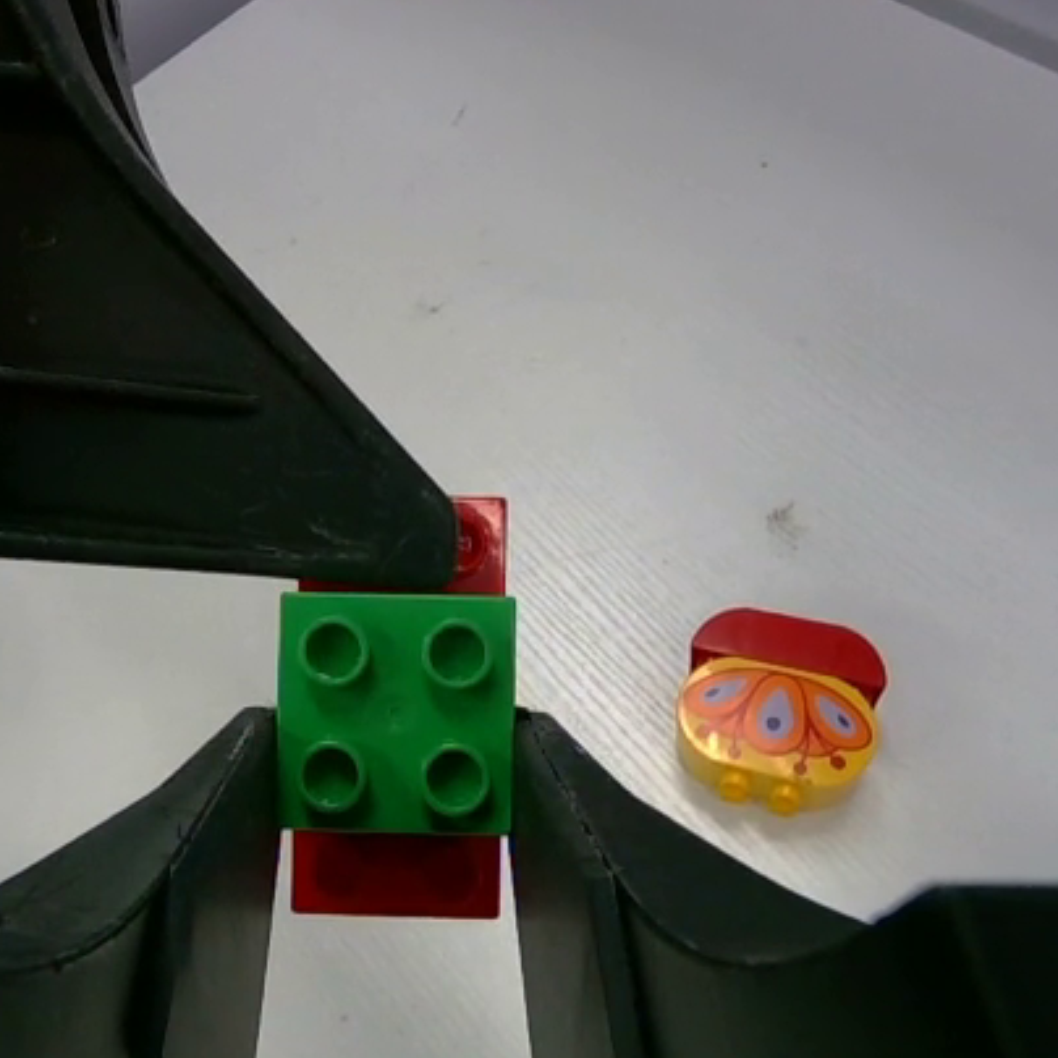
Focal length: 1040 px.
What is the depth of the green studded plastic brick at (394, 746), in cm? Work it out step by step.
True size ≈ 3.1 cm
Edges: (393, 831), (398, 596)
Apparent size = √((398 − 393)² + (831 − 596)²) = 235 px
Distance from the camera = focal length × true size / apparent size = 1040 × 3.1 / 235 = 13.7 cm
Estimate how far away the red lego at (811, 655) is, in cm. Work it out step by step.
True size ≈ 5.9 cm
Edges: (699, 634), (884, 669)
Apparent size = √((884 − 699)² + (669 − 634)²) = 188 px
Distance from the camera = focal length × true size / apparent size = 1040 × 5.9 / 188 = 32.6 cm
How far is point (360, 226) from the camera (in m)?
0.53
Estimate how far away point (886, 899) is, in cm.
33.1
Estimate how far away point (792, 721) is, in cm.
33.3
